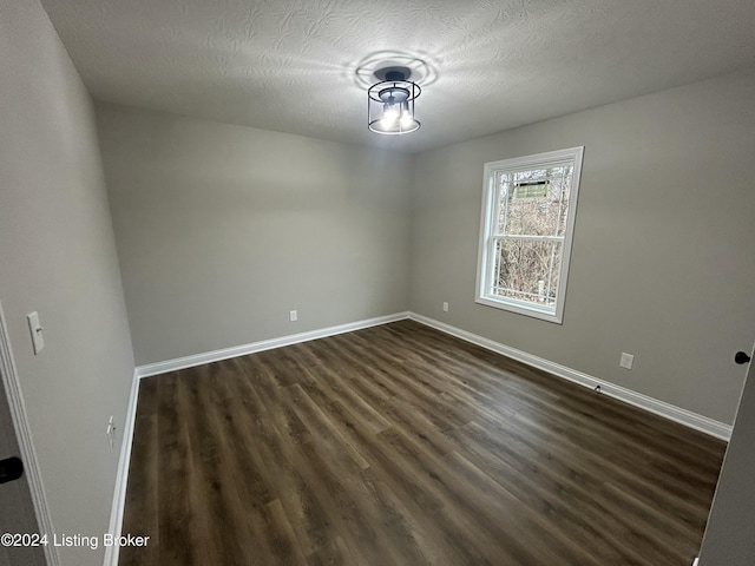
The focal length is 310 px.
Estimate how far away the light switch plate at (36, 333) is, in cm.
91.2
